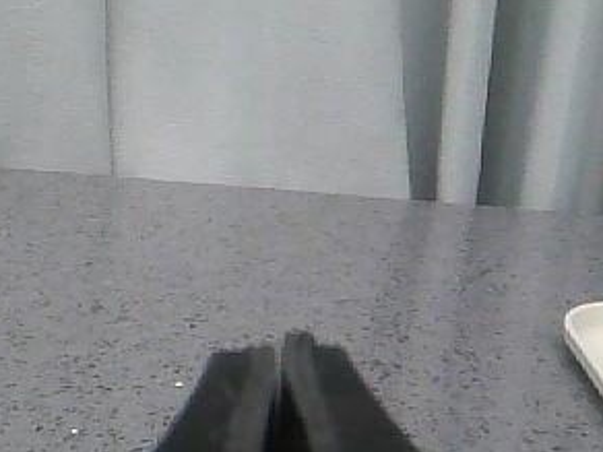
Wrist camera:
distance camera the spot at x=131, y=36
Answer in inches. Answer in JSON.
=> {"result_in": 24.2}
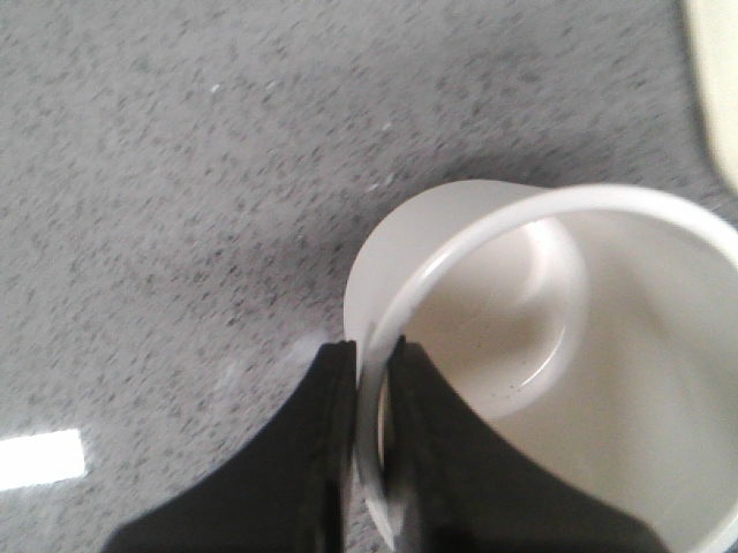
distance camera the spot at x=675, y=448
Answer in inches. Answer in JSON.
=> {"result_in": 5.7}
